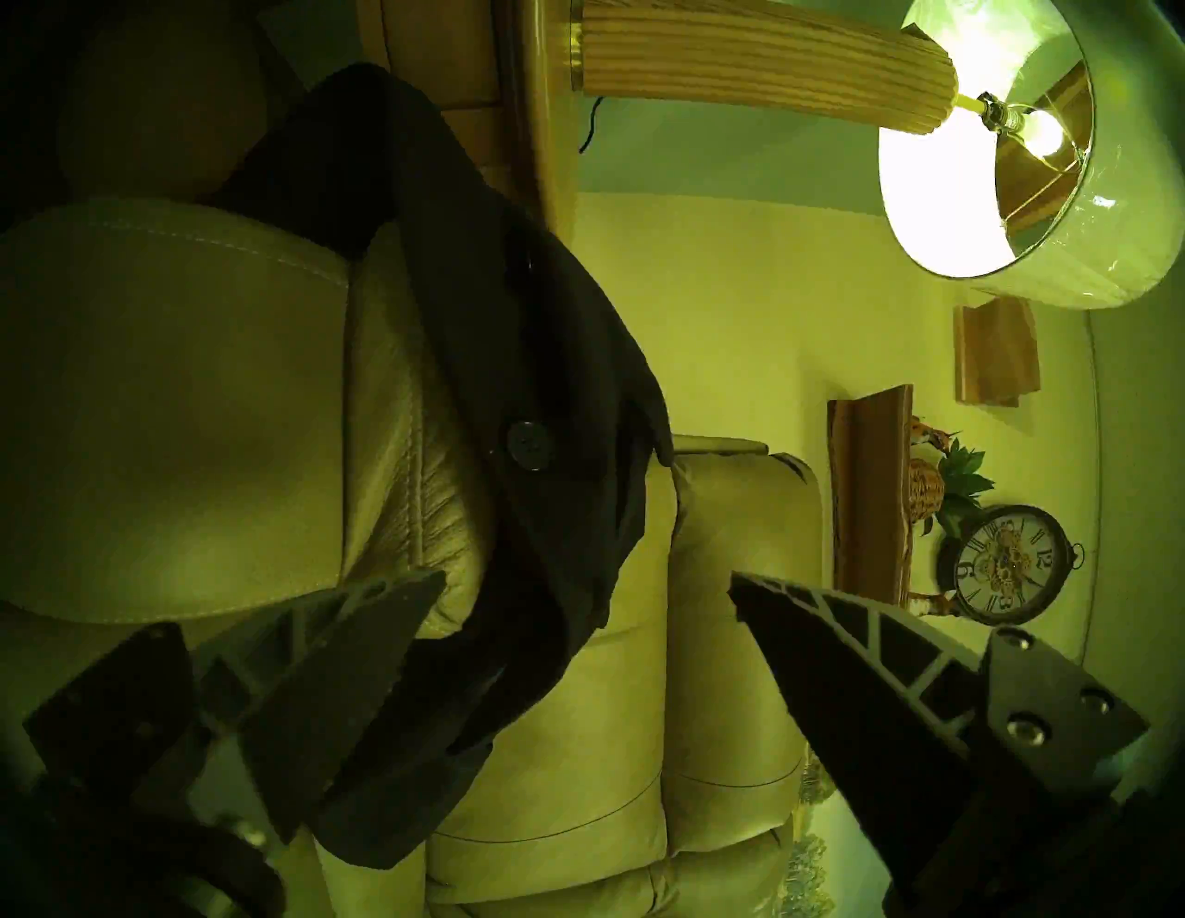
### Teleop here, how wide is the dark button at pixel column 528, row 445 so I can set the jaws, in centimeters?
Best guess: 2.0 cm.

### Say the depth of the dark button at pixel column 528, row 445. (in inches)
Its depth is about 6.9 in.

